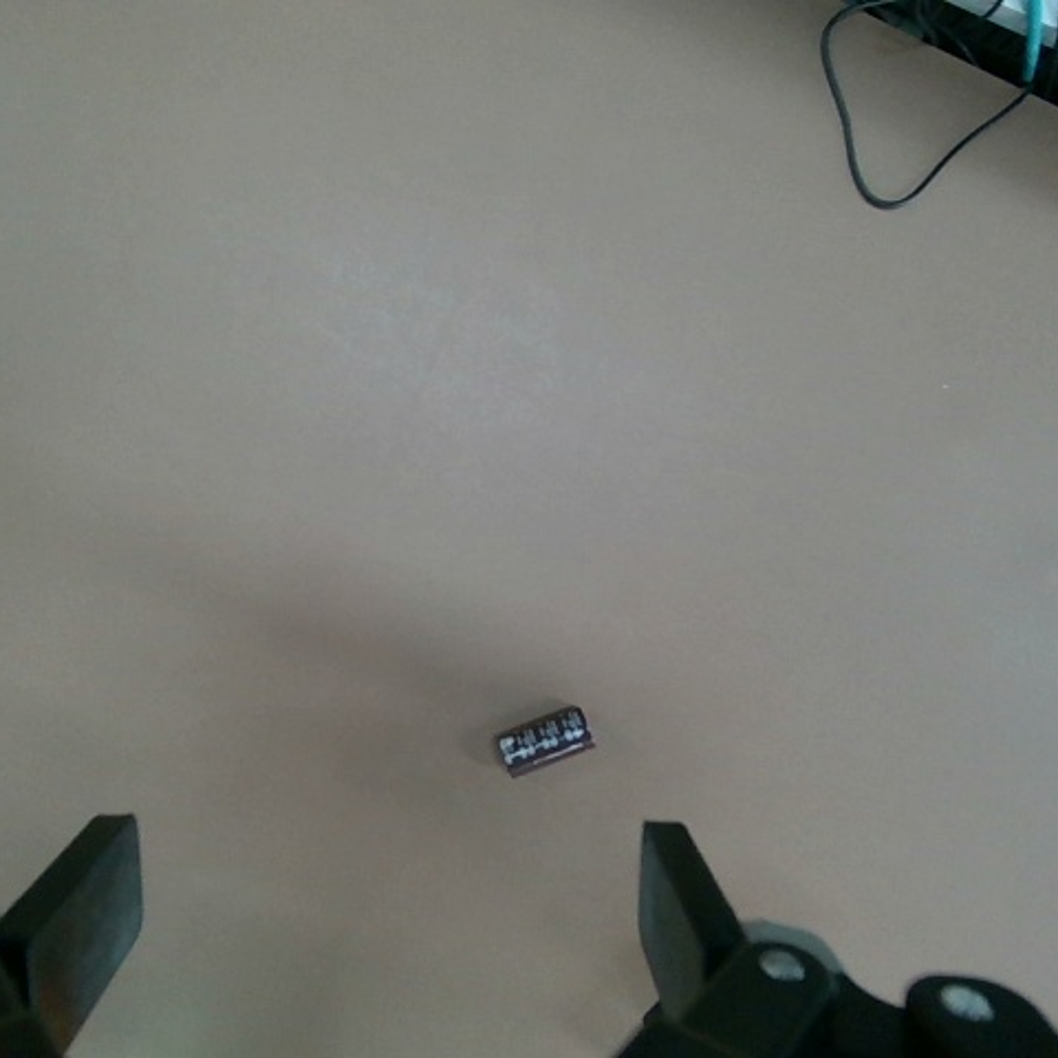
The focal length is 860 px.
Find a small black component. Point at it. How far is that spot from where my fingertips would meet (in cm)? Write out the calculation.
Where the fingertips would meet: pixel (399, 842), depth ≈ 16.4 cm
Small black component: pixel (554, 737), depth ≈ 57.6 cm
Ahead = object depth - fingertip depth = 57.6 - 16.4 = 41.2 cm
Right of the fingertips ≈ 7.8 cm
Down from the fingertips ≈ 7.9 cm
Straight-line distance = √(ahead² + right² + down²) = √(41.2² + 7.8² + 7.9²) = 42.7 cm
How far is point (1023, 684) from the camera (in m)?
0.603
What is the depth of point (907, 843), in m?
0.612
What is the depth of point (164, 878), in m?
0.602
